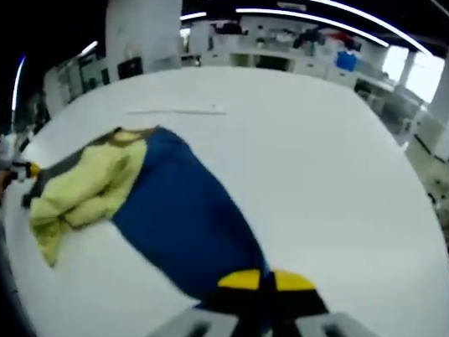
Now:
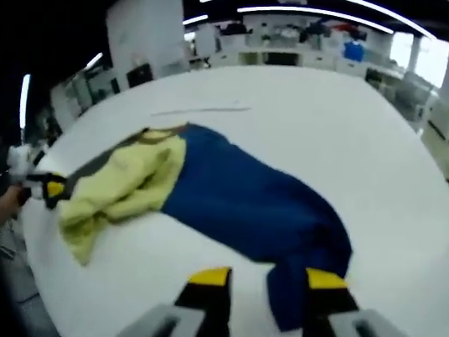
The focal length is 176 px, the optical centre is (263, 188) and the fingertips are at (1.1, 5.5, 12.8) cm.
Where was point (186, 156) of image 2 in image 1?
[143, 165]
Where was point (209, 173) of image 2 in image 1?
[164, 185]
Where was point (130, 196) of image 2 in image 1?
[89, 203]
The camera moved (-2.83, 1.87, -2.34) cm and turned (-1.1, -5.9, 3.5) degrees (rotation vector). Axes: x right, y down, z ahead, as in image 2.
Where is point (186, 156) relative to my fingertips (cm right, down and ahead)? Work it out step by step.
In image 1: (143, 165)
Lens distortion: too large to triangulate
Estimated depth ≈ 25.0 cm
Right of the camera ≈ -11.9 cm
Down from the camera ≈ -4.9 cm
Offset = (right, down, depth) − fingertips = (-11.9, -4.9, 25.0) − (1.1, 5.5, 12.8) = (-13.0, -10.4, 12.2) cm
Would closing now pinch that exact spot? no
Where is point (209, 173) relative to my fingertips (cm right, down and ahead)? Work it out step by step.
In image 1: (164, 185)
Lens distortion: too large to triangulate
Estimated depth ≈ 23.0 cm
Right of the camera ≈ -7.4 cm
Down from the camera ≈ -2.1 cm
Offset = (right, down, depth) − fingertips = (-7.4, -2.1, 23.0) − (1.1, 5.5, 12.8) = (-8.5, -7.6, 10.2) cm
Would closing now pinch that exact spot? no
